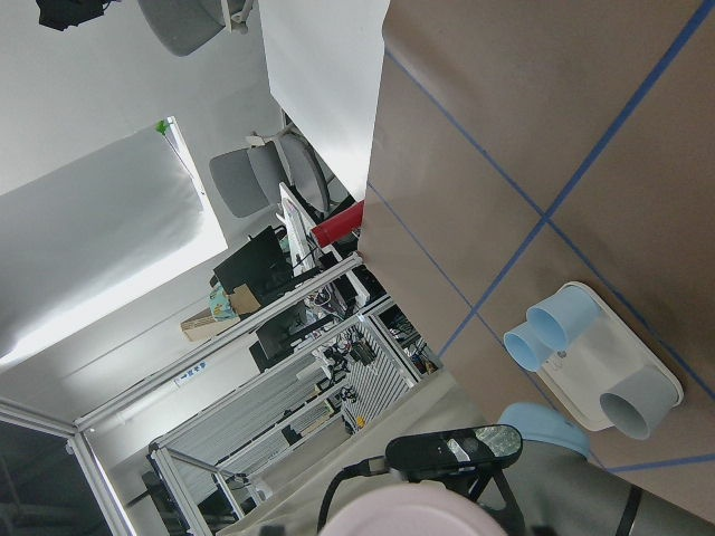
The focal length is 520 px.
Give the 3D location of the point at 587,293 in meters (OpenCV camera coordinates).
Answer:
(0.332, 0.039, 0.751)

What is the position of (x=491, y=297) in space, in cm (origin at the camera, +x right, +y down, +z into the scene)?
(26.3, 6.2, 103.0)

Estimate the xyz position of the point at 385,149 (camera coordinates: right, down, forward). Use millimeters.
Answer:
(56, -244, 1073)

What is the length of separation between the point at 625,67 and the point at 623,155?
0.101m

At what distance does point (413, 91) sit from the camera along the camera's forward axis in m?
0.878

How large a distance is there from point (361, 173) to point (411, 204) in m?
0.435

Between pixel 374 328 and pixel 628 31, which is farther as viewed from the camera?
pixel 374 328

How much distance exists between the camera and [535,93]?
650 millimetres

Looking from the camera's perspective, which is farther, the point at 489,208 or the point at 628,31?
the point at 489,208

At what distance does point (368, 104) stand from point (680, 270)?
843 millimetres

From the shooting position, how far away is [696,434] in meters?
0.724

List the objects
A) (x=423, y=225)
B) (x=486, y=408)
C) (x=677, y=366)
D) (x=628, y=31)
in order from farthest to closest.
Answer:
(x=486, y=408), (x=423, y=225), (x=677, y=366), (x=628, y=31)

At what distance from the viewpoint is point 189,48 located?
2331 millimetres

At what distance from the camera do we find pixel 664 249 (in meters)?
0.607

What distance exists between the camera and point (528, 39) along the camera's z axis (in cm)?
61.5

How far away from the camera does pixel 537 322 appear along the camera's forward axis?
30.81 inches

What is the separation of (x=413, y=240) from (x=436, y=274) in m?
0.093

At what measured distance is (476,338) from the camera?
46.84 inches

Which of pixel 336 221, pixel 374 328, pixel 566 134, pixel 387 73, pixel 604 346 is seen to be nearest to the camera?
pixel 566 134

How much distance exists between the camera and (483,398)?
134.8 centimetres

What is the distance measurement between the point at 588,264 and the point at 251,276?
180.6 centimetres

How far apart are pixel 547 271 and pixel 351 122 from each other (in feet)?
2.486

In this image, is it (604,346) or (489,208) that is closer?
(604,346)
